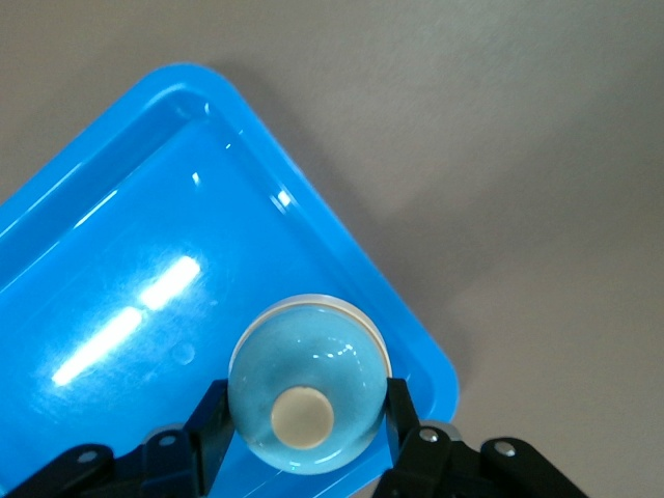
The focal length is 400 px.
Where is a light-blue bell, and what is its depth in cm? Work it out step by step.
Position in the image: (307, 385)
Edge pixels: (288, 472), (325, 296)
Apparent span = sqrt((325 - 288)^2 + (472 - 296)^2) = 180 px
Real span: about 6.3 cm
Distance from the camera = focal length * real span / apparent span = 400 * 6.3 / 180 = 14.0 cm
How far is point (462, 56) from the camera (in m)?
0.239
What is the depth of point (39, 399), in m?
0.276
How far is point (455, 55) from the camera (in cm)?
24.0
